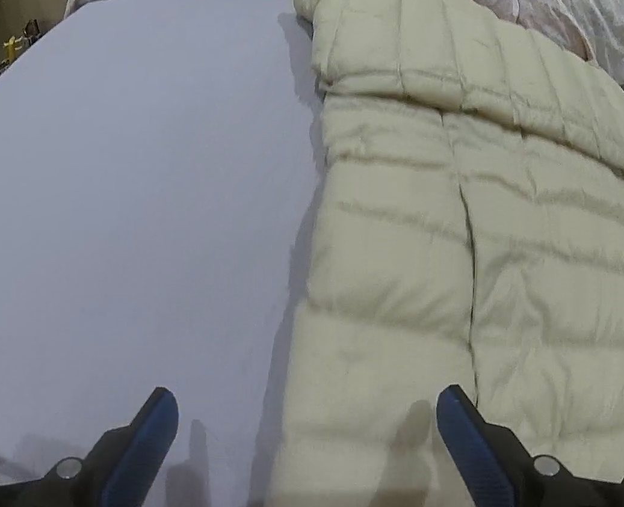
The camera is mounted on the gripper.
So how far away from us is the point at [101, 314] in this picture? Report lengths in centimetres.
14.6 cm.
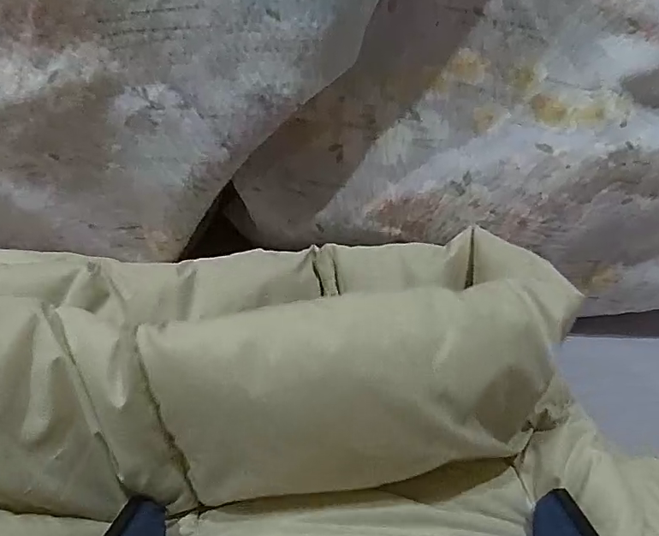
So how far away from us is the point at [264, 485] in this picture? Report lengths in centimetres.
10.4 cm.
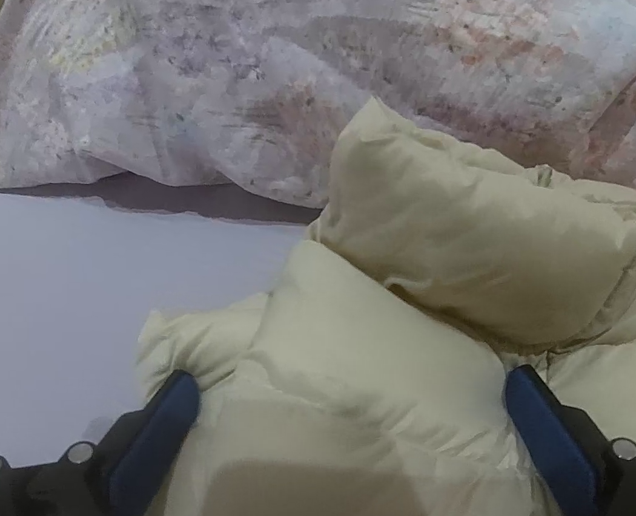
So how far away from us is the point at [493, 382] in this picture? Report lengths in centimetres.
10.7 cm.
